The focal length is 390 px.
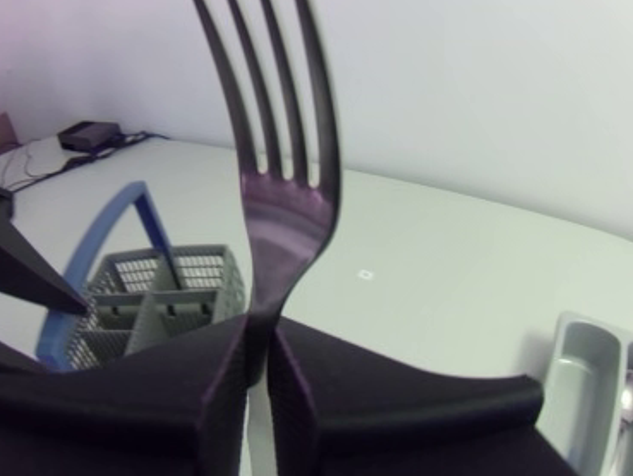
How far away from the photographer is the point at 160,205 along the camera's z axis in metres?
0.713

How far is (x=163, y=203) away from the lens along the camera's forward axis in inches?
28.24

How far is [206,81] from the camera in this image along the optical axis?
835mm

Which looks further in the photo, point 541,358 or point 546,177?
point 546,177

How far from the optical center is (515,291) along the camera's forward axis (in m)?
0.472

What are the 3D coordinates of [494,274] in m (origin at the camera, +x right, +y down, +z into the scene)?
(0.249, 0.051, 0.501)

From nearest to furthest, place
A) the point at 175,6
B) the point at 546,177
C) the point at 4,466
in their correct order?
1. the point at 4,466
2. the point at 546,177
3. the point at 175,6

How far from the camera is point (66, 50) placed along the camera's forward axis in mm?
1038

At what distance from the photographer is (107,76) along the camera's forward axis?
3.298ft

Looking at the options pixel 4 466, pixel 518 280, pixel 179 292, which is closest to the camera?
pixel 4 466

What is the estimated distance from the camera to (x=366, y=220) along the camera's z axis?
623mm

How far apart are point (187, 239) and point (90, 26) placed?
0.852 meters

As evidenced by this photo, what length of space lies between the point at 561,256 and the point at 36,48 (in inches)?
70.18

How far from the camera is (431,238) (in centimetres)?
57.6

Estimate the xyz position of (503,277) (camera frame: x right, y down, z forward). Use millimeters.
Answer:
(259, 56, 494)

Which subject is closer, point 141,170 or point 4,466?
point 4,466

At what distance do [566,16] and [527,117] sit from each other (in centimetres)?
18.3

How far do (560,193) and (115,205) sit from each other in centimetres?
66.2

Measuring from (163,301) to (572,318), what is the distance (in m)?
0.425

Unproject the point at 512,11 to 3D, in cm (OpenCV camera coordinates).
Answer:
(30.9, -33.1, 46.3)

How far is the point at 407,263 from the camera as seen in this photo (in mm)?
535

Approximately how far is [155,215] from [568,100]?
23.90 inches

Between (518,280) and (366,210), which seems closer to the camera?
(518,280)
